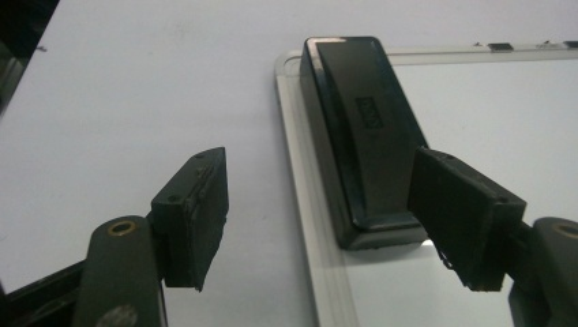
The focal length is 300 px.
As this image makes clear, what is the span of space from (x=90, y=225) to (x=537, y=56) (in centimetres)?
33.5

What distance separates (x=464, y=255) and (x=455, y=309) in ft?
0.277

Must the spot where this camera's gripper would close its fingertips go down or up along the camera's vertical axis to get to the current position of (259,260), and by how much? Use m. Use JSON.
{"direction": "down", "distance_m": 0.047}

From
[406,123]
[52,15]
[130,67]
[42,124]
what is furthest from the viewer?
[52,15]

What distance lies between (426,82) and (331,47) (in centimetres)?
8.1

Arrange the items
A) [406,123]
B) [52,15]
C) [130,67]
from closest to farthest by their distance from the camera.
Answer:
[406,123] < [130,67] < [52,15]

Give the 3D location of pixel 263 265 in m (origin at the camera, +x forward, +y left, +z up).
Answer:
(0.147, 0.013, -0.050)

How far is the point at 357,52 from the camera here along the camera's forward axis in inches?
7.05

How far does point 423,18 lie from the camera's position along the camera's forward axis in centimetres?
27.3

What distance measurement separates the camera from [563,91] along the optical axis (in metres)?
0.223

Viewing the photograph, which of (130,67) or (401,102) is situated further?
(130,67)

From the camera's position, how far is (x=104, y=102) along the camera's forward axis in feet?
0.632

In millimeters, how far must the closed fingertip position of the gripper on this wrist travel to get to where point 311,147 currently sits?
64

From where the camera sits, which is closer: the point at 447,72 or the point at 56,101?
the point at 56,101

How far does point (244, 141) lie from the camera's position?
0.607 feet

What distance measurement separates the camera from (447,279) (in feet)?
0.474

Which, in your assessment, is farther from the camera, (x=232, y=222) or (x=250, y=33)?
(x=250, y=33)

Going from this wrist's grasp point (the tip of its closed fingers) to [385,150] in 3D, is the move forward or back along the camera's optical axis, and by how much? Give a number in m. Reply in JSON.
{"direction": "forward", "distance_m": 0.031}

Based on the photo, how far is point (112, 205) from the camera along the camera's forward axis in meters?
0.157

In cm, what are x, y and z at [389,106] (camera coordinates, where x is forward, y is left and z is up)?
(15.7, -5.3, 3.0)

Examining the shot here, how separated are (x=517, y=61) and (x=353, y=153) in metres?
0.190

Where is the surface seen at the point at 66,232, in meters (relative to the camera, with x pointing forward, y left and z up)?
(0.148, 0.113, -0.035)

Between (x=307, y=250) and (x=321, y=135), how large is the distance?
0.060 m

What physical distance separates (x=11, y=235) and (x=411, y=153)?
0.200 metres

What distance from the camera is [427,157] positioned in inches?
3.62

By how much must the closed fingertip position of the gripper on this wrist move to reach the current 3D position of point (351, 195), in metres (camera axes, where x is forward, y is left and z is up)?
(0.023, -0.018, -0.013)

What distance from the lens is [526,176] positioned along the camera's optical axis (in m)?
0.180
